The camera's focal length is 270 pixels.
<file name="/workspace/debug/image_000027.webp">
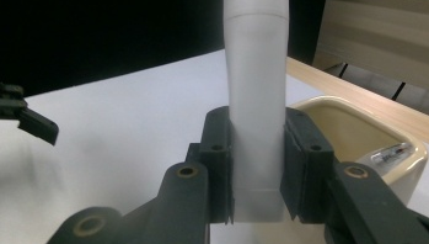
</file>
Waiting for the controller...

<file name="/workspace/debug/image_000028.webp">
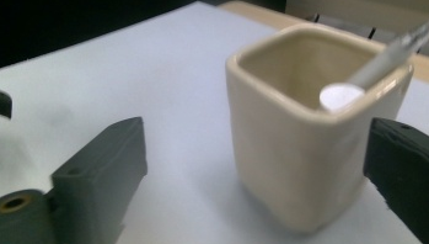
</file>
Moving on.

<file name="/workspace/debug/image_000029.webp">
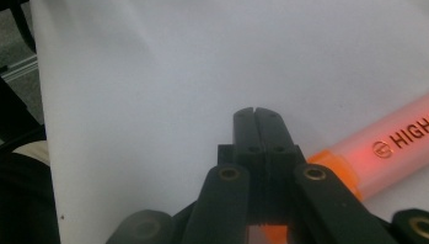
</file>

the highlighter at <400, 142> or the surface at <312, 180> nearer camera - The surface at <312, 180>
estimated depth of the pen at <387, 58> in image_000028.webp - 5.1 inches
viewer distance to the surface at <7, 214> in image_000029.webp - 8.0 inches
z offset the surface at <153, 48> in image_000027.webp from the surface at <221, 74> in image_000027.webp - 10.7 inches
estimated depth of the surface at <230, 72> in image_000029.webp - 6.0 inches
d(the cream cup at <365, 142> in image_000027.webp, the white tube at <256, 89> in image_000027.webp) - 5.0 inches
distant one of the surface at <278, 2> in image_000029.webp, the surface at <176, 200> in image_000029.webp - The surface at <278, 2> in image_000029.webp
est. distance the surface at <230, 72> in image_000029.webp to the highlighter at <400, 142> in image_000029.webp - 3.5 inches
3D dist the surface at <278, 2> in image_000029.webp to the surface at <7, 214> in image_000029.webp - 9.5 inches
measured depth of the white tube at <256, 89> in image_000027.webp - 3.5 inches
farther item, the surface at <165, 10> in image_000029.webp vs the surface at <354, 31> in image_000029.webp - The surface at <165, 10> in image_000029.webp
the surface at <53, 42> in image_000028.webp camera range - 25.6 inches
